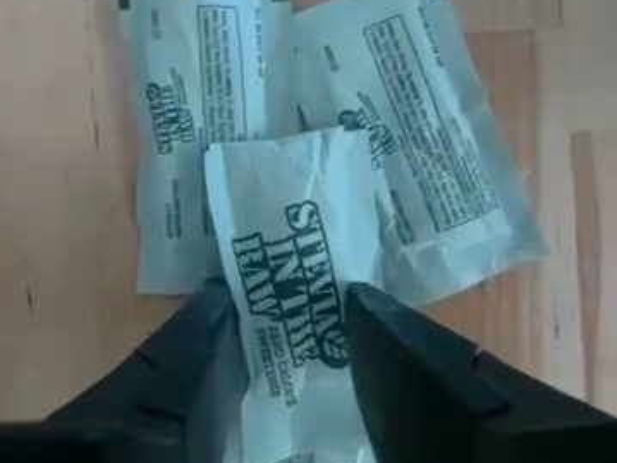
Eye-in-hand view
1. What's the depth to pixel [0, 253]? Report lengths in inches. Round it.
4 inches.
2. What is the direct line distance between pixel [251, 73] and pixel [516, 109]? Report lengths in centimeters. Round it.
5 centimeters.
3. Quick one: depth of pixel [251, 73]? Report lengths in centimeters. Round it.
11 centimeters.
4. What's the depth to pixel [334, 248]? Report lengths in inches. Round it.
4 inches.
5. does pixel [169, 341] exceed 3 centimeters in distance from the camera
Yes.
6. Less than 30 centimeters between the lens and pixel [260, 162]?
Yes.
